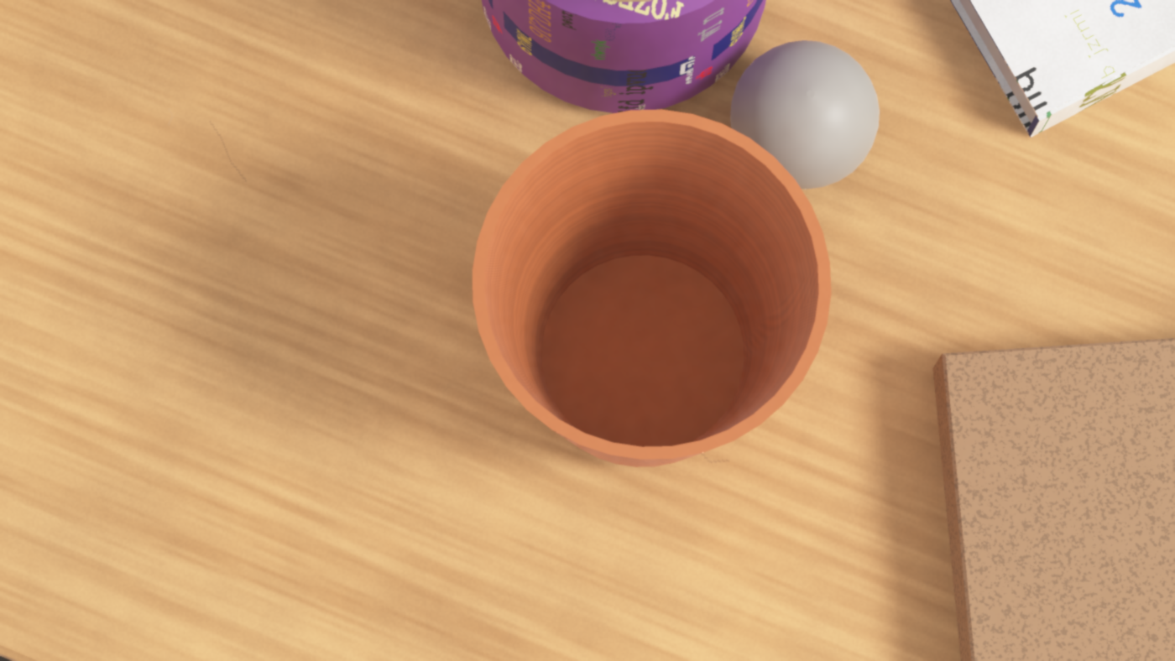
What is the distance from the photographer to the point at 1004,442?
770 mm

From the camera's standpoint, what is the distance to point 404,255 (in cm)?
80.1

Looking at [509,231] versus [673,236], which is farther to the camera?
[673,236]

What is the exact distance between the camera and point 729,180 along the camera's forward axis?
73.5cm

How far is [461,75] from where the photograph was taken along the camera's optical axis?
31.96 inches

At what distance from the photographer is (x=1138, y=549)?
2.507 ft

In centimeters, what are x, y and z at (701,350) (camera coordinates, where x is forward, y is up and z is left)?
(79.2, -0.5, -3.1)

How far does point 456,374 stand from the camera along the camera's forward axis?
31.28 inches

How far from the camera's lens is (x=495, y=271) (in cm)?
72.0

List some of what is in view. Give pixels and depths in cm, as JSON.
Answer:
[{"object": "ball", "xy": [808, 110], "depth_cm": 76.9}]

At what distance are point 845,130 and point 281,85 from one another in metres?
0.157

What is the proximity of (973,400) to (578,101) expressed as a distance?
0.134 m

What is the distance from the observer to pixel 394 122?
80.9 centimetres

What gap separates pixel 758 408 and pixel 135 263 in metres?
0.192

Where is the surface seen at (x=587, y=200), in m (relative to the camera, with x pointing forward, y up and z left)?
(0.753, 0.033, 0.000)

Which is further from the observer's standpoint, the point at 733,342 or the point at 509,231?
the point at 733,342

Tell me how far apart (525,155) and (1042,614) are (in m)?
0.187
